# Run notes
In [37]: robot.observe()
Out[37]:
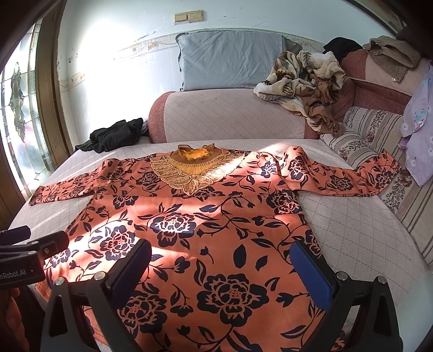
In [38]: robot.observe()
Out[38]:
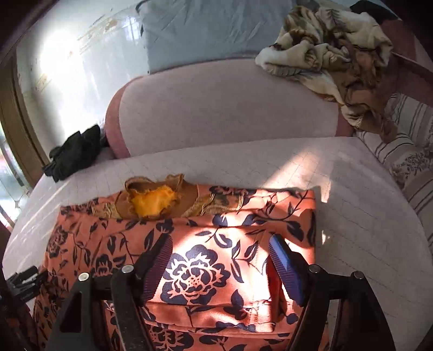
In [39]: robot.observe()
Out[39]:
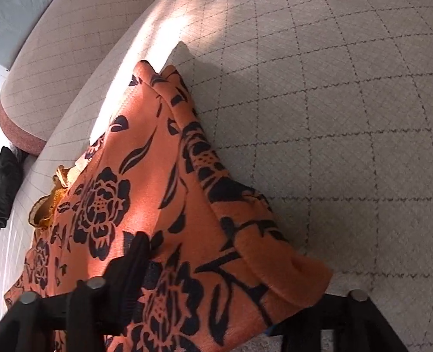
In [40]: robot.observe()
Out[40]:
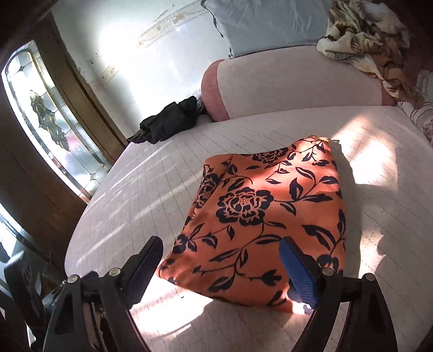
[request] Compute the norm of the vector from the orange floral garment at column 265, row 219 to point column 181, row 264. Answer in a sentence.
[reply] I'd say 12.6 centimetres.
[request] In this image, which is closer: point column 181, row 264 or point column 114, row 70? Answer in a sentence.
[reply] Point column 181, row 264 is closest.
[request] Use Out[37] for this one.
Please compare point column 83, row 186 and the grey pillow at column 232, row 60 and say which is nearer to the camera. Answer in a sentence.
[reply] It looks like point column 83, row 186 is nearer.
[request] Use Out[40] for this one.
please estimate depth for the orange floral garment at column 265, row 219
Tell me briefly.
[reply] Looks like 21.3 centimetres.
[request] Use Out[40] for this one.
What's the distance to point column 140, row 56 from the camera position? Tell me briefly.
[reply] Estimated at 68.3 centimetres.
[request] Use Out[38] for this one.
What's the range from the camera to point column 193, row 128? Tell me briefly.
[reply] Depth: 38.9 centimetres.
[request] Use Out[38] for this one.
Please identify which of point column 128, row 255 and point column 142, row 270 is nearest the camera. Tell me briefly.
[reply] Point column 142, row 270, I think.
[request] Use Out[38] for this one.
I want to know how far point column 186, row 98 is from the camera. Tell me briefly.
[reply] Looks like 35.8 centimetres.
